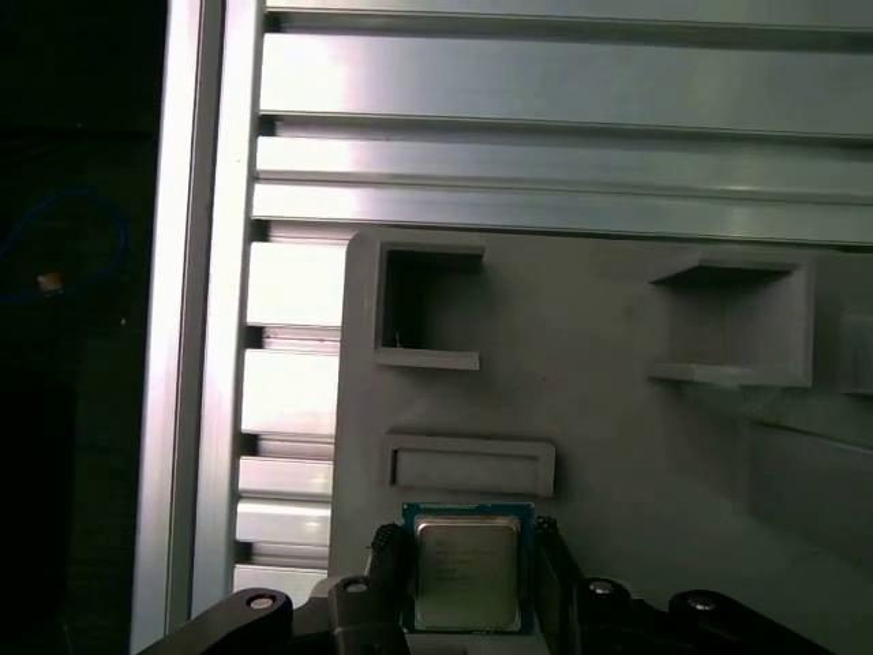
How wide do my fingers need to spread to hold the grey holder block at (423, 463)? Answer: 17 millimeters
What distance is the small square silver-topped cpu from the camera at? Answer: 146 millimeters
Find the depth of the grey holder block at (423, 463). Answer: 180 millimeters
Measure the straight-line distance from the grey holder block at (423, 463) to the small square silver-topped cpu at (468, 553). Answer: 40 millimeters
